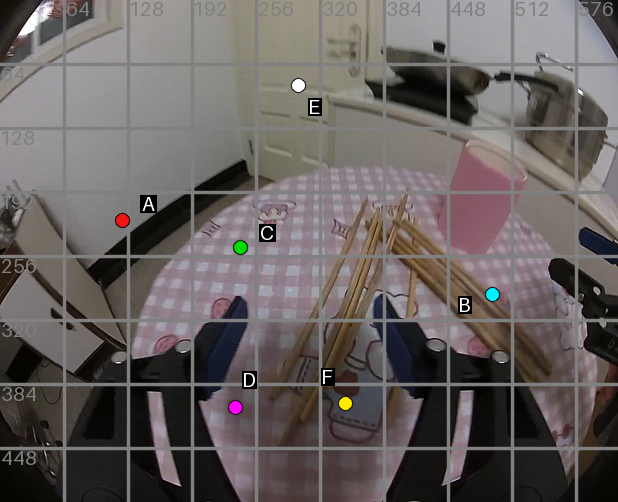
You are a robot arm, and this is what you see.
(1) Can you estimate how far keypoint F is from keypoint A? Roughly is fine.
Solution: 151 centimeters
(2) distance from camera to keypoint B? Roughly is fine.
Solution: 20 centimeters
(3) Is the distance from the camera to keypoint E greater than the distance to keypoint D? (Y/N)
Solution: Y
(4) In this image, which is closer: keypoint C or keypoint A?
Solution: Keypoint C
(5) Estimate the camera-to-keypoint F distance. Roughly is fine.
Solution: 14 centimeters
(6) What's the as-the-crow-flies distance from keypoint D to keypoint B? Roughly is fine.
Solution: 26 centimeters
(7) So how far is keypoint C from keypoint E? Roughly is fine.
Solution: 114 centimeters
